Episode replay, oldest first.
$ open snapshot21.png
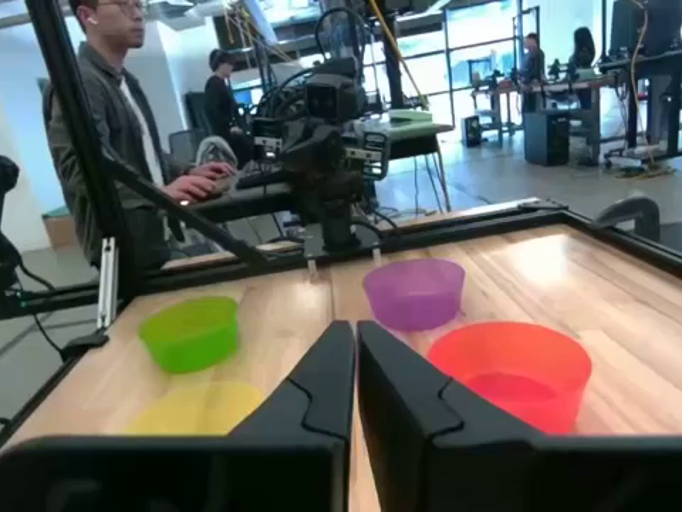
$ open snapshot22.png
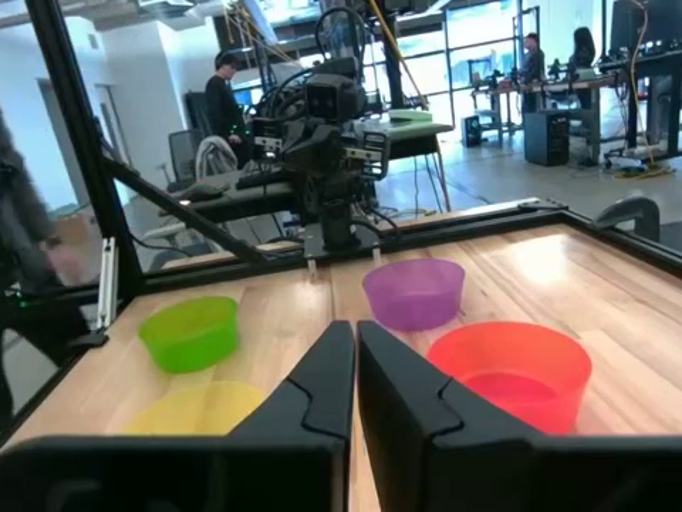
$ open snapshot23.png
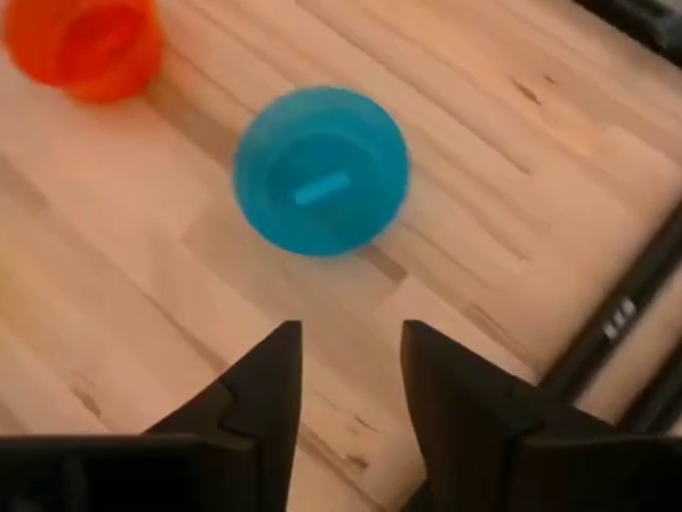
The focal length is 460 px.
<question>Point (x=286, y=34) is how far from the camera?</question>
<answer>38 cm</answer>
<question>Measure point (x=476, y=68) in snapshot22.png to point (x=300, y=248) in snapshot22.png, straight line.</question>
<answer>475 cm</answer>
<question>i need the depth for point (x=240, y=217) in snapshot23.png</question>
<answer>35 cm</answer>
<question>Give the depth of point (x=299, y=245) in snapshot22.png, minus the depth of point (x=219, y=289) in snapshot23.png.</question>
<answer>49 cm</answer>
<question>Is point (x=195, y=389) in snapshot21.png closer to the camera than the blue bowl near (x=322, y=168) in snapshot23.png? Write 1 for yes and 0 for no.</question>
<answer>0</answer>
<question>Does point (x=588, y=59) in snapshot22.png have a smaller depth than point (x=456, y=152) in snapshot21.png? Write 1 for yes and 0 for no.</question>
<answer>1</answer>
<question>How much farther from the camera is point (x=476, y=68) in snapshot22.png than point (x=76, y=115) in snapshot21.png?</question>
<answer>424 cm</answer>
